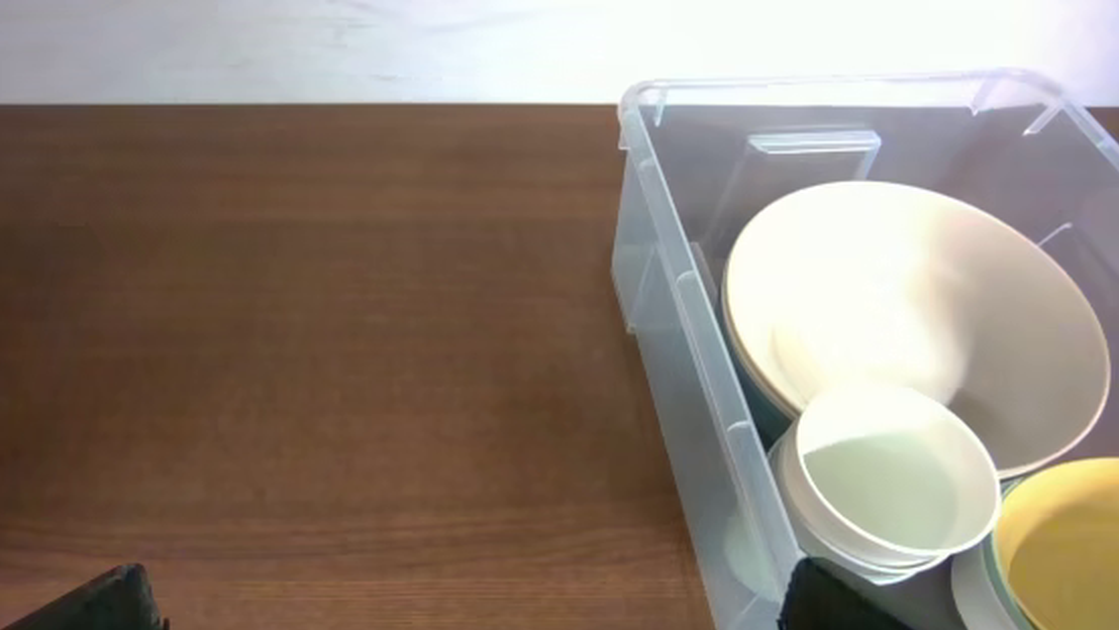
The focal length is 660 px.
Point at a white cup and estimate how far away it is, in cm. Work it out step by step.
Position in the image: (883, 465)
Edge pixels: (854, 387), (920, 567)
Size in pixels = sqrt((920 - 854)**2 + (567 - 387)**2) = 192 px
True size ~ 7.6 cm
Depth = focal length * true size / size in pixels = 660 * 7.6 / 192 = 26.1 cm
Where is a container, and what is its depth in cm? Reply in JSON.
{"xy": [982, 134], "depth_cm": 42.8}
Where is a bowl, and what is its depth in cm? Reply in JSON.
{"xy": [891, 291], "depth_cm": 43.9}
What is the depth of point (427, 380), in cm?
43.4
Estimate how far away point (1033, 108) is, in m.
0.406
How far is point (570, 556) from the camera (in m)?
0.372
